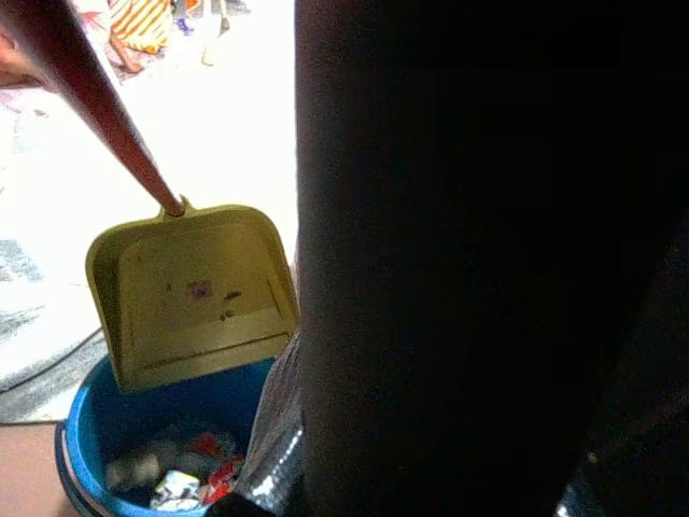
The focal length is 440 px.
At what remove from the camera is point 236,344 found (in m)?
0.587

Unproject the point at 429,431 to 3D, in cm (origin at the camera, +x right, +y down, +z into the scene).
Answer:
(1.2, 2.5, 6.1)

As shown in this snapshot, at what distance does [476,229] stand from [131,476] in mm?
751

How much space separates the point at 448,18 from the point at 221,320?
58.9 centimetres

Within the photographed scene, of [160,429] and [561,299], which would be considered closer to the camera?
[561,299]

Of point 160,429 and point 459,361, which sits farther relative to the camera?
point 160,429

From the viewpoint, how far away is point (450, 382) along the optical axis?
59mm

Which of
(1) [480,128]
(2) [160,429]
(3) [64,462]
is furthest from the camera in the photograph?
(2) [160,429]

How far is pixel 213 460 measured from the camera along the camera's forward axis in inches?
29.37

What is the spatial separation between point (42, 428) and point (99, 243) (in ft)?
1.528

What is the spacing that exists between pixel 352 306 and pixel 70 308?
105.6cm

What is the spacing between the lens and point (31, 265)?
3.242 feet

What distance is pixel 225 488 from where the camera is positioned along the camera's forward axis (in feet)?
2.327

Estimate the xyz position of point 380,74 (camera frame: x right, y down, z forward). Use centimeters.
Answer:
(0.4, -2.1, 5.1)

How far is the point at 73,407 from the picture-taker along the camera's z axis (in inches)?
21.13

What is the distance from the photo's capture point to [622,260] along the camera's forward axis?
2.09 inches

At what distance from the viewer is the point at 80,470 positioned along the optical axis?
480 millimetres

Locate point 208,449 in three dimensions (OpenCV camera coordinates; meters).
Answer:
(-0.234, 0.343, 0.760)

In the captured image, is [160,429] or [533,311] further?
[160,429]

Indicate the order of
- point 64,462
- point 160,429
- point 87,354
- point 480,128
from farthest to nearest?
point 87,354, point 160,429, point 64,462, point 480,128

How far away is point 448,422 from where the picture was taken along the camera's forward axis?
6.0 centimetres

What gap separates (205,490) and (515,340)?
778 mm

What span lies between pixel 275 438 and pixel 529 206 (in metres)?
0.052
